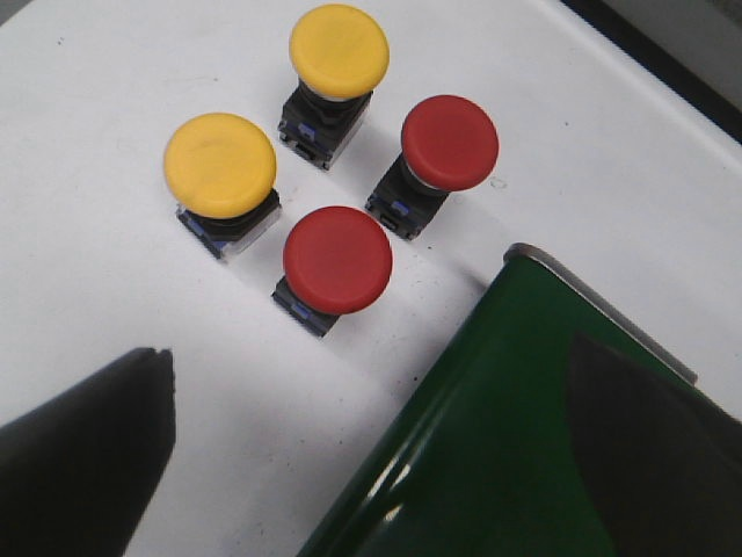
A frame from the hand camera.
Prompt: In the frame, are the jaws right or left of the red button at pixel x=336, y=250?
Response: right

Prompt: Would advancing the gripper 6 cm along its pointing direction carry the fingertips beyond the point level with the red button at pixel x=336, y=250? Write 1 for yes and 0 for no.
Response: 0

Prompt: Picture-wise, does getting the red button at pixel x=336, y=250 to the yellow button at pixel x=220, y=157 require moving it down or up?
Response: up

Prompt: If I nudge the gripper to the left, will it move away from the yellow button at pixel x=220, y=157? Write 1 for yes and 0 for no.
Response: 0

Prompt: Can you tell me whether moving the gripper 20 cm forward would bring its fingertips beyond the yellow button at pixel x=220, y=157? Write 1 for yes and 0 for no.
Response: 1

